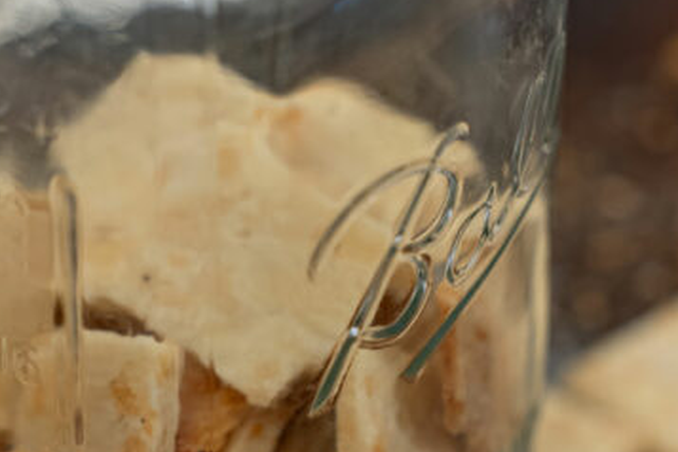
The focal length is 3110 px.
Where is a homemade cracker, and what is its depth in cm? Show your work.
Position in the image: (228, 215)
Edge pixels: (103, 95), (340, 329)
Span in the image = sqrt((340 - 103)^2 + (329 - 95)^2) = 333 px
Actual span: about 4.3 cm
Depth = focal length * actual span / span in the image = 3110 * 4.3 / 333 = 40.2 cm
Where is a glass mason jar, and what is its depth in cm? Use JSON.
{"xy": [190, 113], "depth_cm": 39.7}
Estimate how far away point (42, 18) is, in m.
0.40
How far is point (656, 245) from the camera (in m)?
0.58
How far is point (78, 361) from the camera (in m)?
0.41
